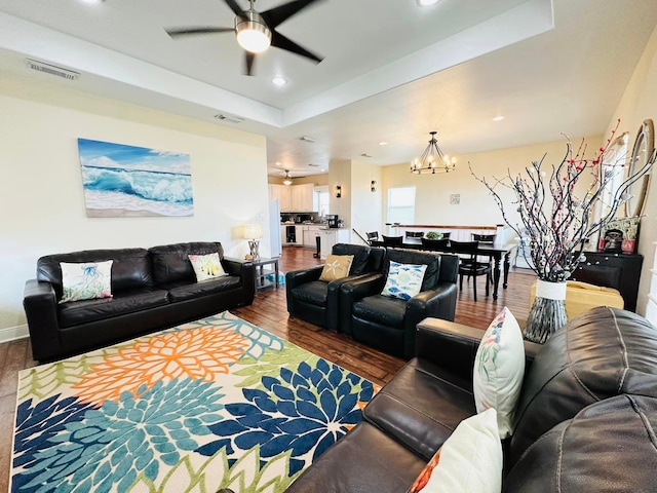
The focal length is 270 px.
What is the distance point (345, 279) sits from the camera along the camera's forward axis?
9.78ft

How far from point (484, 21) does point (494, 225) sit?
5.02 metres

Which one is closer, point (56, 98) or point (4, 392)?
point (4, 392)

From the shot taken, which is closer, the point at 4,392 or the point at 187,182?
the point at 4,392

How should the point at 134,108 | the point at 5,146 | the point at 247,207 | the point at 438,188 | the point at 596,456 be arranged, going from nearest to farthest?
the point at 596,456
the point at 5,146
the point at 134,108
the point at 247,207
the point at 438,188

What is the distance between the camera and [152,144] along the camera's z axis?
3.68 metres

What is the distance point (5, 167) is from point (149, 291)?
1877 millimetres

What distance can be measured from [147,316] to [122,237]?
1290 millimetres

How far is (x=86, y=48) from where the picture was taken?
267 centimetres

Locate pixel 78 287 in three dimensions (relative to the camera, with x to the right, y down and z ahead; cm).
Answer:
(-256, 42, 277)

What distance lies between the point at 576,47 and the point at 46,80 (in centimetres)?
523

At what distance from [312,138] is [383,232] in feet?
14.1

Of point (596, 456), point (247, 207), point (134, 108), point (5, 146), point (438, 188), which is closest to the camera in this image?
point (596, 456)

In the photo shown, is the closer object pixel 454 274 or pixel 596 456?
pixel 596 456

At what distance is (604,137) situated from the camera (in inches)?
195

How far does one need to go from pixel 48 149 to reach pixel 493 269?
6.08m

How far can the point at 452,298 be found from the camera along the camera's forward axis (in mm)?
2680

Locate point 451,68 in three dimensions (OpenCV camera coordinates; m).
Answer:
(1.19, -1.73, 2.62)

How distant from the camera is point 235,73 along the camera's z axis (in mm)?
3248

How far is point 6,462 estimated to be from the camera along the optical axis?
1.49 meters

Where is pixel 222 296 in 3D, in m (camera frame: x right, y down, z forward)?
(-1.39, 0.65, 3.54)

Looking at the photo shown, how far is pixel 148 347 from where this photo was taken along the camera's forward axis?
270 centimetres

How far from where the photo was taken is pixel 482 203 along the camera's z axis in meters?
6.52
